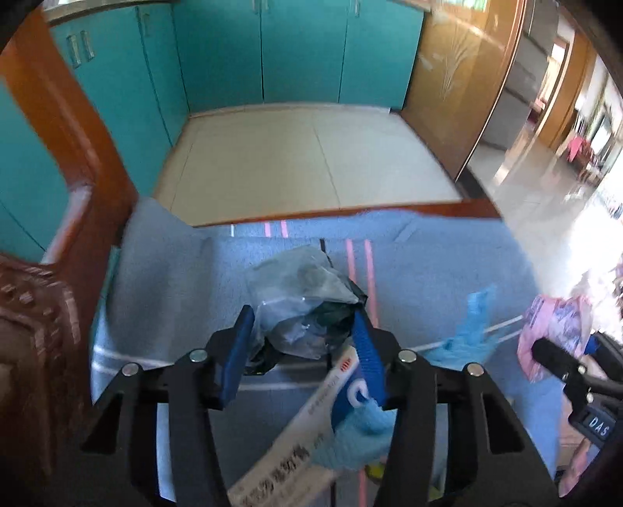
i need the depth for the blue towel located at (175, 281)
Approx. 15.6 centimetres.
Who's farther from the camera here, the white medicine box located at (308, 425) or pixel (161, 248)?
Pixel (161, 248).
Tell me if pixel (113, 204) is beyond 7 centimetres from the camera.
Yes.
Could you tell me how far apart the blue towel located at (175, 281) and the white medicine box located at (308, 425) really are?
Approx. 13.1 centimetres.
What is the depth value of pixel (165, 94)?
Approx. 73.2 centimetres.
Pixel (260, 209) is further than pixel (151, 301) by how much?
Approx. 65.1 centimetres.
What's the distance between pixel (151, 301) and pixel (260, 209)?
Approx. 67.5 centimetres.
